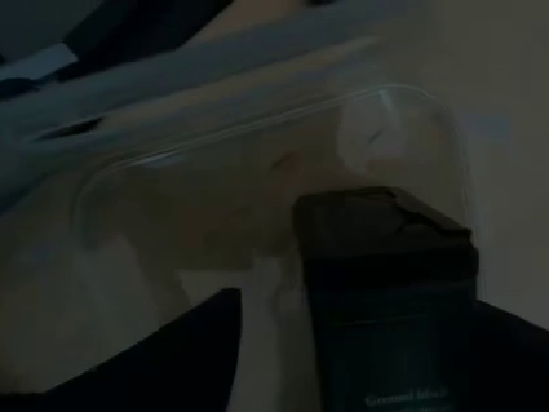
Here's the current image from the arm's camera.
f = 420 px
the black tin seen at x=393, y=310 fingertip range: 3.0 cm
